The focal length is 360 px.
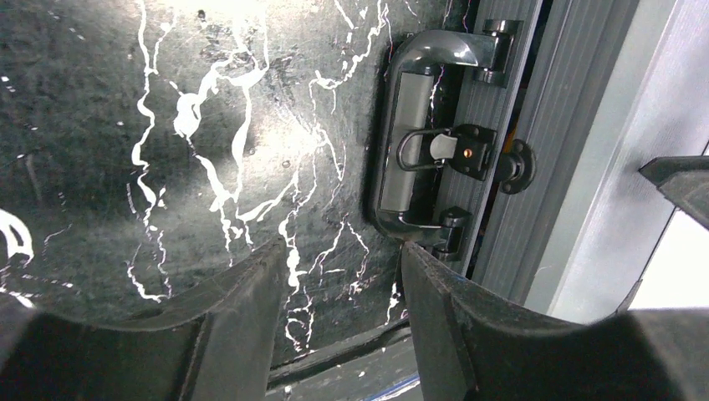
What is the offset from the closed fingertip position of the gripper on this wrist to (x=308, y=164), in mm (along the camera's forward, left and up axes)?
(67, 21, 41)

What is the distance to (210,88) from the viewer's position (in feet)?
0.56

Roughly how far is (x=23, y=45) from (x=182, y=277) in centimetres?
12.4

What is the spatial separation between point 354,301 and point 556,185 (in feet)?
0.54

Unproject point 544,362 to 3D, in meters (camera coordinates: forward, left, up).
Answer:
(0.046, -0.026, -0.021)

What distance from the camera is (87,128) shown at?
0.498 feet

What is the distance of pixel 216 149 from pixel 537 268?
7.74 inches

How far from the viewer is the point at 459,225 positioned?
9.63 inches

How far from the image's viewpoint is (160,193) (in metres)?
0.18

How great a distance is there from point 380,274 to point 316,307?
0.06 meters

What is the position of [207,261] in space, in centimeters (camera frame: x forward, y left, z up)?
(20.6, 8.0, -3.3)

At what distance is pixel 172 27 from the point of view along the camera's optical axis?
0.506 feet

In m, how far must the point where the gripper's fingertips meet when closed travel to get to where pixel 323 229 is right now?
0.09

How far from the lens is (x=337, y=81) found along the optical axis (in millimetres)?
205

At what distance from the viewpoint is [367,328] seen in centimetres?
30.9

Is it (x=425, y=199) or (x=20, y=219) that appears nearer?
(x=20, y=219)

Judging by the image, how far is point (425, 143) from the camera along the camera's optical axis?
0.24 meters

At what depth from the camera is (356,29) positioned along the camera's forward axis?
199 millimetres

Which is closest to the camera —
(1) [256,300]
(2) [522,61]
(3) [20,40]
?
(1) [256,300]

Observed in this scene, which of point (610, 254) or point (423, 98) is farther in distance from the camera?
point (610, 254)

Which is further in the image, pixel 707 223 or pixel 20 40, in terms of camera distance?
pixel 707 223

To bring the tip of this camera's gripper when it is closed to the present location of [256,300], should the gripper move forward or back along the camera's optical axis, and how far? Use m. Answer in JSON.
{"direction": "back", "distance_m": 0.050}

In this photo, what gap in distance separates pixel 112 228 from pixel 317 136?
11.5cm

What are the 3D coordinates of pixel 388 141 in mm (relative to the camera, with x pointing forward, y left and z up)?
(222, -25, 38)

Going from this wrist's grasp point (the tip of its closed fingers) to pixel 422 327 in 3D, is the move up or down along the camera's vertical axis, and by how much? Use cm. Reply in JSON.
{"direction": "down", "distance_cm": 1.8}

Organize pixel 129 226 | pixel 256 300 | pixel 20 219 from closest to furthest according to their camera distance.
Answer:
pixel 256 300 → pixel 20 219 → pixel 129 226

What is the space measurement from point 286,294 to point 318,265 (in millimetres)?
29
